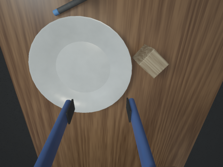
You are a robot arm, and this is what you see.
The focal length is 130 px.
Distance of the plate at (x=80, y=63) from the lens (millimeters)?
274 mm
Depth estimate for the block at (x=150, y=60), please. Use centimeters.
22.6 cm
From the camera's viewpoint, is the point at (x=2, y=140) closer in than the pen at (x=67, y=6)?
no
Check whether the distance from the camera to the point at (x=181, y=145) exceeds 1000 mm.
no
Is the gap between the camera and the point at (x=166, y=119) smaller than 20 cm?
no
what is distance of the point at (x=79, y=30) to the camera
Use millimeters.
238 mm
